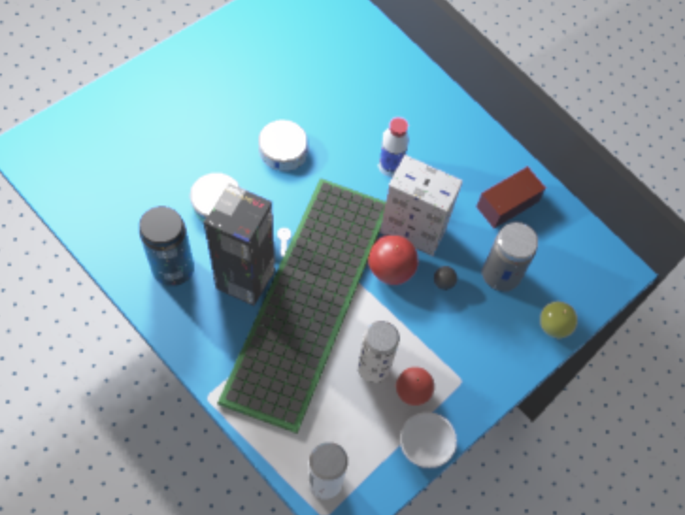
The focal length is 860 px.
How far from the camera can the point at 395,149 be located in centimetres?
145.4

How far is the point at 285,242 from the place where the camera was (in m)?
1.45

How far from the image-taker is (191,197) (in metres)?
1.45

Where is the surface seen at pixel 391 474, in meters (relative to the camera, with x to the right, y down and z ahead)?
(0.074, 0.329, 1.284)

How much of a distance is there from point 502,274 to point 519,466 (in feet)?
3.22

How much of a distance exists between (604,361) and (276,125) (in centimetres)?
128.1

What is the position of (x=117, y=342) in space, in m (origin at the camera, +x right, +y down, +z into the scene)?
(-0.583, 0.223, 2.286)

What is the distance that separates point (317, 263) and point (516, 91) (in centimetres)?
45.6

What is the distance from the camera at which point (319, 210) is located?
1.47m

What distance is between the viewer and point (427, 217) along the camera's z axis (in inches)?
53.81

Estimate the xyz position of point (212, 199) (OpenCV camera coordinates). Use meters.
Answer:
(-0.211, -0.094, 1.444)

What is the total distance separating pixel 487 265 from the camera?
1.41m

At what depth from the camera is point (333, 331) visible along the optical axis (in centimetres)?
137.1

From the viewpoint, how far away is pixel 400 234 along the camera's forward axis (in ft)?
4.75

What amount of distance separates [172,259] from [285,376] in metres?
0.24

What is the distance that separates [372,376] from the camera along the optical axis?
1.32 metres
